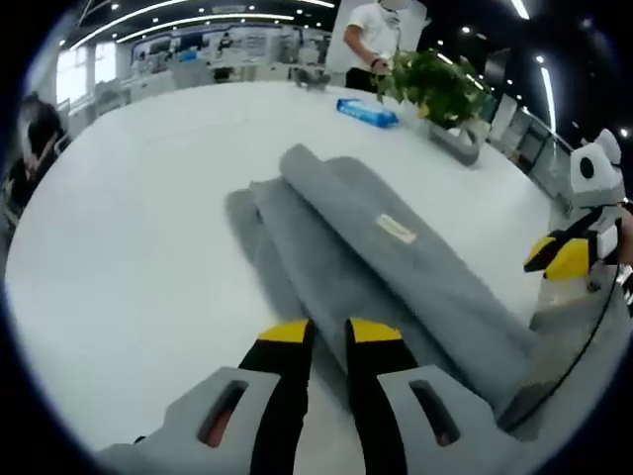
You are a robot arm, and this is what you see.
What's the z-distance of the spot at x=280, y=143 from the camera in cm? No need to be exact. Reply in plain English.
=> It's roughly 31 centimetres from the lens.
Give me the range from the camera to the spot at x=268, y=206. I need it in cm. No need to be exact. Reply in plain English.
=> 18 centimetres or so.
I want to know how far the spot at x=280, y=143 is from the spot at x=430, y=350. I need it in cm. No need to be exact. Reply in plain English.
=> Just about 33 centimetres.
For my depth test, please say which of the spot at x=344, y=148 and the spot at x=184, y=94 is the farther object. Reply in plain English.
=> Probably the spot at x=184, y=94.
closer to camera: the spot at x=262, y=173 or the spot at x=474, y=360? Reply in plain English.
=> The spot at x=474, y=360 sits closer.
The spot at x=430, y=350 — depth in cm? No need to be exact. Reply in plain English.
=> Approximately 11 centimetres.
